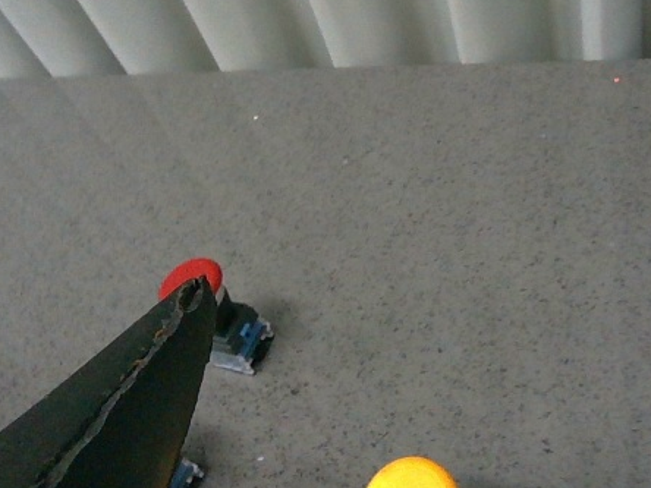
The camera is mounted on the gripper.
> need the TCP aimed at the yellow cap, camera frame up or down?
down
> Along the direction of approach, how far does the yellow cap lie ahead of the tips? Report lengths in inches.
about 2 inches
